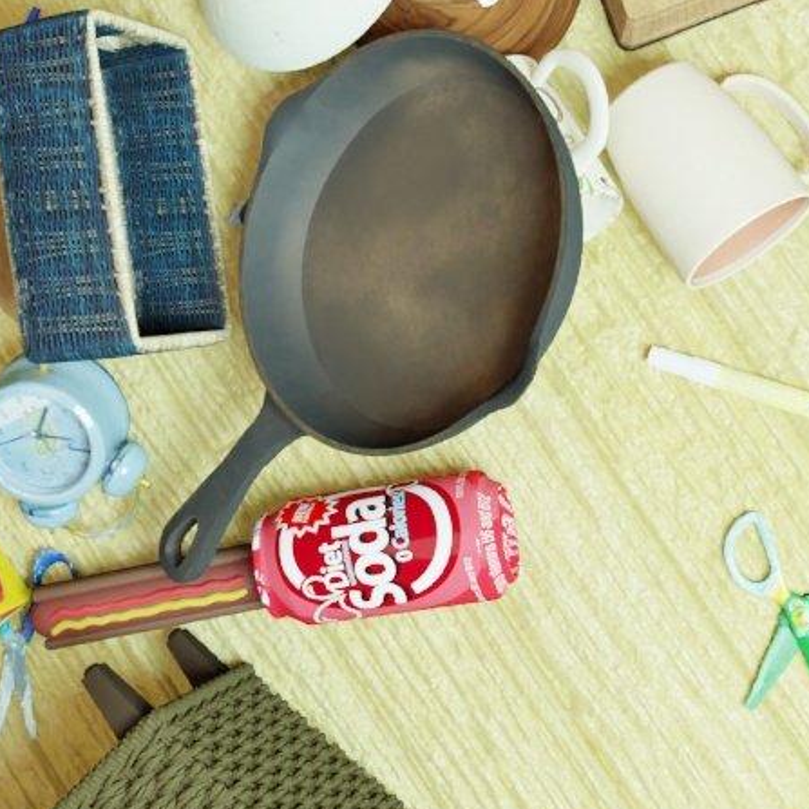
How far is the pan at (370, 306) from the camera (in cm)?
91.4
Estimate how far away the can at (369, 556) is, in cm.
95.3
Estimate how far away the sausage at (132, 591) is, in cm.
100.2
